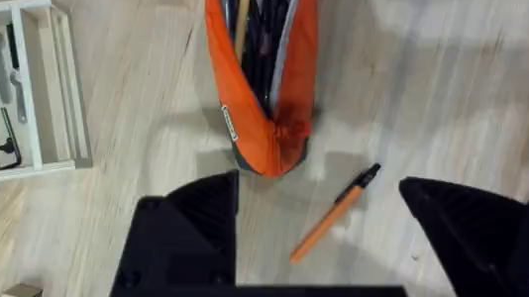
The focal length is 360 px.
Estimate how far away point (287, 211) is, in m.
0.414
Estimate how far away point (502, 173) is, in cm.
40.6
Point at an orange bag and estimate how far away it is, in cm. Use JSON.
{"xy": [268, 137], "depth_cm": 32.3}
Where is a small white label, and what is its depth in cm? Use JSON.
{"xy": [225, 109], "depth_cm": 35.6}
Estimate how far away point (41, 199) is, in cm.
42.3
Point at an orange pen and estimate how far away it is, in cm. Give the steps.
Position in the image: (348, 196)
Opposite edges: (290, 259), (379, 164)
Span in the image = √((379 − 290)² + (259 − 164)²) = 130 px
Physical span ≈ 14.7 cm
Depth = focal length × physical span ÷ span in the image = 360 × 14.7 ÷ 130 = 40.7 cm
